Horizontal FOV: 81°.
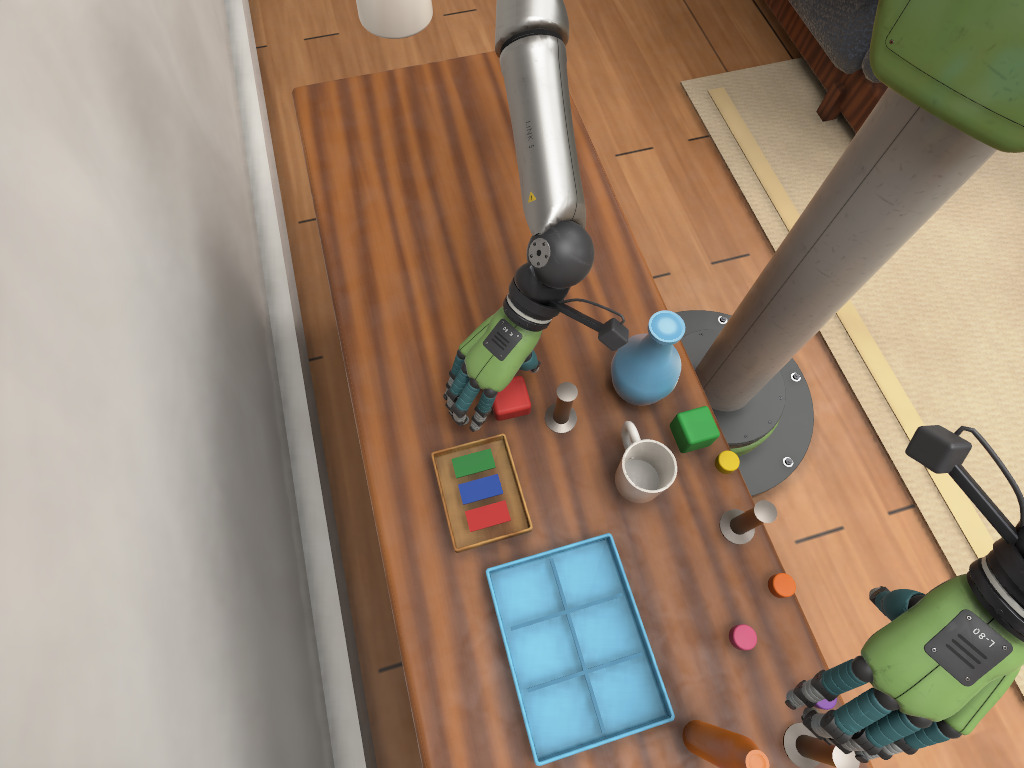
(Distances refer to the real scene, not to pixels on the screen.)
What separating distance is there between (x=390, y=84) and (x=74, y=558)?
0.880 meters

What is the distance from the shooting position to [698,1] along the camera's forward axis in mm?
2313

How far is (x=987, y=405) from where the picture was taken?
1631 mm

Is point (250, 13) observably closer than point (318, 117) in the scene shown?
No

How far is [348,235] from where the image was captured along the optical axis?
93.9 cm

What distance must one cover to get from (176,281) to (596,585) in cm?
84.2

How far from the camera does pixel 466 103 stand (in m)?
1.057

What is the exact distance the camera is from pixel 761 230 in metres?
1.875

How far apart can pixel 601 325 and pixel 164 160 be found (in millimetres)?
939

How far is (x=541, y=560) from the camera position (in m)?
0.740

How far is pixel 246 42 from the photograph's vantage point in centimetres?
203.7

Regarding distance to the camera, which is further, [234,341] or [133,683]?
[234,341]

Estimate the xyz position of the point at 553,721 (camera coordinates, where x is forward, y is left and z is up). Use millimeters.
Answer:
(670, -46, -375)

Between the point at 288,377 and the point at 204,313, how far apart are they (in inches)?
17.17

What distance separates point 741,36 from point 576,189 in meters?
2.088

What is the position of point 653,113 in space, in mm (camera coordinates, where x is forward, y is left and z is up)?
(2070, -486, 928)

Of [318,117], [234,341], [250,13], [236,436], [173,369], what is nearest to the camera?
[173,369]

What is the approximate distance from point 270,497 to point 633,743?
857 mm

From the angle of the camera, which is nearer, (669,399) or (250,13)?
(669,399)

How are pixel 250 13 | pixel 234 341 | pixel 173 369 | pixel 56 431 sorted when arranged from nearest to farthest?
pixel 56 431 → pixel 173 369 → pixel 234 341 → pixel 250 13

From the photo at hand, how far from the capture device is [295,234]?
6.042ft

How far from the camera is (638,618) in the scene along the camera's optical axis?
2.293ft

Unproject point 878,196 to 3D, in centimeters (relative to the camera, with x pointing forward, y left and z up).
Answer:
(80.5, -48.9, 25.0)
